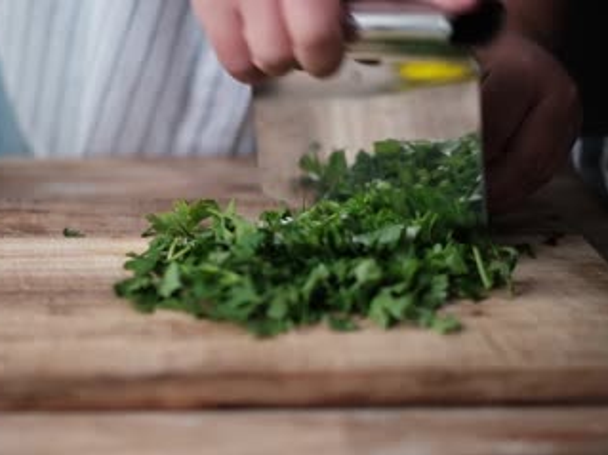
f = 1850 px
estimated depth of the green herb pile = 854 mm
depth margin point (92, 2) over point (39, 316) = 257 mm
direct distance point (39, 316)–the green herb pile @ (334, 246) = 142 mm
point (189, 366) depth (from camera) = 768 mm
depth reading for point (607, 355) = 786 mm
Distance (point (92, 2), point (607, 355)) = 414 mm
